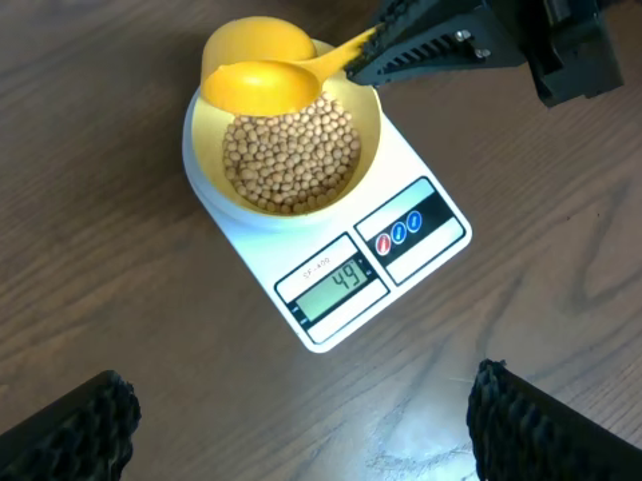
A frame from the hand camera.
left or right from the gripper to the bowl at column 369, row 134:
right
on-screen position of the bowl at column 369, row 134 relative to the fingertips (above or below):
above
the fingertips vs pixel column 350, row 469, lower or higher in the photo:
higher
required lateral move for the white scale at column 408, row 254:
right
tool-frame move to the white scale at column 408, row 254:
right by 3 in / down by 3 in / forward by 8 in
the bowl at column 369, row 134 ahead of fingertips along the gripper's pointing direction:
8 in
